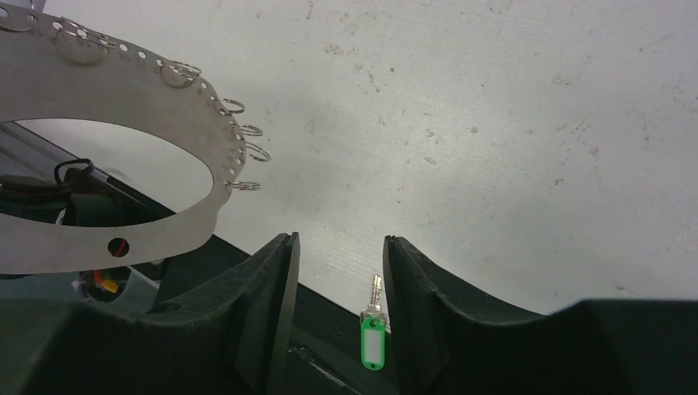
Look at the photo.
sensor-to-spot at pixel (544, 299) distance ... 279 millimetres
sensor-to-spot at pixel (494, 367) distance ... 51 millimetres
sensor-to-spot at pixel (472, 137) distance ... 304 millimetres
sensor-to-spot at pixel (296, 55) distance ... 365 millimetres
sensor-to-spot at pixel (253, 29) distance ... 384 millimetres
